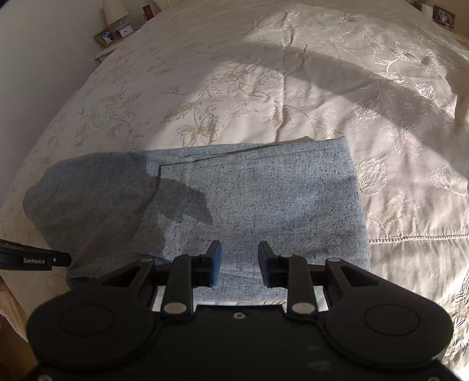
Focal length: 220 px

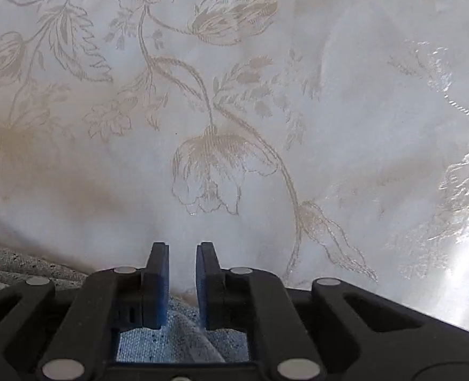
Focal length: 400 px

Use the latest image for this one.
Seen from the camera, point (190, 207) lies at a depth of 21.0 centimeters.
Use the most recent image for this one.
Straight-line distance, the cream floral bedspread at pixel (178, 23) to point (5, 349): 24.2 centimeters.
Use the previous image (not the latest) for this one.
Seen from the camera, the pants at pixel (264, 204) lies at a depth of 26.4 centimeters.
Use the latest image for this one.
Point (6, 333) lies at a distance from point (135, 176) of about 15.6 centimeters.
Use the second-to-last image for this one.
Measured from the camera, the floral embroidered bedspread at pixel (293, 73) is 38.3 centimeters away.
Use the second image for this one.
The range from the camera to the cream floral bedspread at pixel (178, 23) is 25.4 centimeters.
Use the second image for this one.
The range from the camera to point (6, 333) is 6.5 centimeters.
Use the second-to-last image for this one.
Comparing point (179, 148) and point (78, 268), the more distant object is point (179, 148).
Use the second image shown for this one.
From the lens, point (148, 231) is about 20.5 centimeters away.
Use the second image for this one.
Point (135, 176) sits 21.6 centimeters from the camera.
